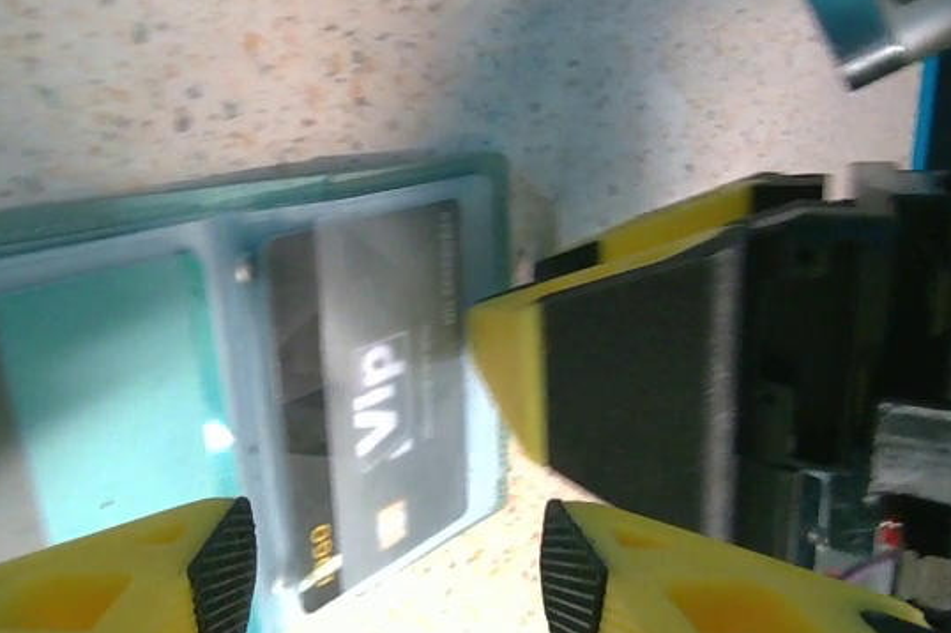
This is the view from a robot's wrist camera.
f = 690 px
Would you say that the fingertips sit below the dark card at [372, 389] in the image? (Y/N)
Y
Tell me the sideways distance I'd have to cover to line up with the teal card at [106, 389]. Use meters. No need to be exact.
0.05 meters left
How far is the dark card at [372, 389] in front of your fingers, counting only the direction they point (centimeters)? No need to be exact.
approx. 6 centimeters
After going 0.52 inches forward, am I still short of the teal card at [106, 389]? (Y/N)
Y
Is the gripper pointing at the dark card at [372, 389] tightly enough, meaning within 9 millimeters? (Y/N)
N
